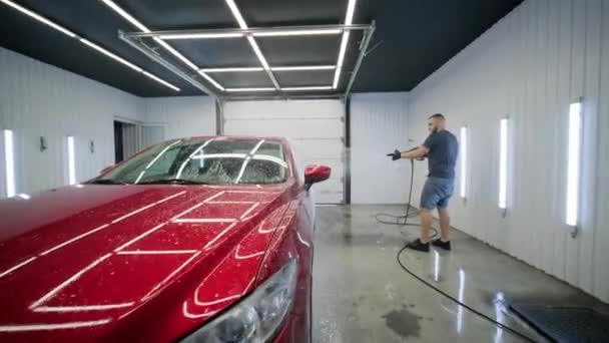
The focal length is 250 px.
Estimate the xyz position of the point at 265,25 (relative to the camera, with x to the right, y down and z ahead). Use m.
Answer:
(-0.50, -1.90, 3.24)

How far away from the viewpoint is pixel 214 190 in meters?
1.23

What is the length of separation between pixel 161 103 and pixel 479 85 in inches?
276

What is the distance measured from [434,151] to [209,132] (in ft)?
17.6

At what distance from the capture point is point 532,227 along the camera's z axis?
256cm

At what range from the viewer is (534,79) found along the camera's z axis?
2574 millimetres

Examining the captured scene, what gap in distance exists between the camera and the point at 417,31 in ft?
11.2

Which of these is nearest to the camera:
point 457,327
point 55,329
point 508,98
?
point 55,329

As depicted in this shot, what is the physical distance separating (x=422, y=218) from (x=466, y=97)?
219cm

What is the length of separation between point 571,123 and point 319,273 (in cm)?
259

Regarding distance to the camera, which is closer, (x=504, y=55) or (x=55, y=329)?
(x=55, y=329)

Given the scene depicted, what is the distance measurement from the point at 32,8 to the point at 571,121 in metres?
5.63

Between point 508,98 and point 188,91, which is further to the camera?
point 188,91

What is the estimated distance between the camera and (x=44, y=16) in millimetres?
2992

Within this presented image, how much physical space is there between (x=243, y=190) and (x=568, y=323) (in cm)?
229

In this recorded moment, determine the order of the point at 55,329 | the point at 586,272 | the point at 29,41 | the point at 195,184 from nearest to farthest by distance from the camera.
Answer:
the point at 55,329
the point at 195,184
the point at 586,272
the point at 29,41

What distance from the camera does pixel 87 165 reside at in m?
5.11

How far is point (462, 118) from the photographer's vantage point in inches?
155

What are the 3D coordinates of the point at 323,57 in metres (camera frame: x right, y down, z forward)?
(0.31, -1.93, 4.22)

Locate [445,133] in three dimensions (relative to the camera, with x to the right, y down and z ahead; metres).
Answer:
(1.65, -0.44, 2.92)

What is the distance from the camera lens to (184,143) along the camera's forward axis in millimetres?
1883

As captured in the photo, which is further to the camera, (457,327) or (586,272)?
(586,272)

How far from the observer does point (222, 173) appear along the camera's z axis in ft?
5.00
